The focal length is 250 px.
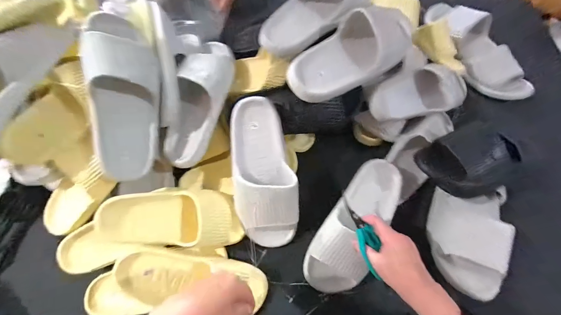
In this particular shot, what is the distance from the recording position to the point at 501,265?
40.8cm

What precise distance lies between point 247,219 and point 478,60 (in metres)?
0.816

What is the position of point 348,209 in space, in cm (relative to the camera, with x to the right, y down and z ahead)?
(11.6, 8.9, 43.3)

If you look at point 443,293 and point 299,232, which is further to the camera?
point 299,232

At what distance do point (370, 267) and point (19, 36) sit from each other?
637 mm

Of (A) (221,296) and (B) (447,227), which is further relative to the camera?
(B) (447,227)

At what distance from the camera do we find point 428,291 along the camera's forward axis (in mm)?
346

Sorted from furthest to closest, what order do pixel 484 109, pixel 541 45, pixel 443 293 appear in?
pixel 541 45 → pixel 484 109 → pixel 443 293

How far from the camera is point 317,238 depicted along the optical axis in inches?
18.36

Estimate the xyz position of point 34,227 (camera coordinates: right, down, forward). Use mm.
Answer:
(-518, 147, 535)

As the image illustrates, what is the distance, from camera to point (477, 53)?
2.479ft

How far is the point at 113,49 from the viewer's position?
0.401 metres

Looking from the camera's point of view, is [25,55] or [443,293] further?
[25,55]

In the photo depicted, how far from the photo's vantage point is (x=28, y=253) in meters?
0.523

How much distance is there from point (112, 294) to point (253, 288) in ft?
0.819

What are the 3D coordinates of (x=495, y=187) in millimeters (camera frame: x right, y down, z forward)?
(429, 60, 505)

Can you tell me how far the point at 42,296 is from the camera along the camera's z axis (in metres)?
0.509

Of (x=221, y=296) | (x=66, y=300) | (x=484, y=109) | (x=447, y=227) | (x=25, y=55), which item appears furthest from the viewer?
(x=484, y=109)

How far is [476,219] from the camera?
449 mm

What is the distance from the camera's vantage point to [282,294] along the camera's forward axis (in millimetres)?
469

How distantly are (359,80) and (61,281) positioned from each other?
0.737 meters

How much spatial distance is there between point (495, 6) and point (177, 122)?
5.196 feet

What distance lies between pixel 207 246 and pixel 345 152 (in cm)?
36.4
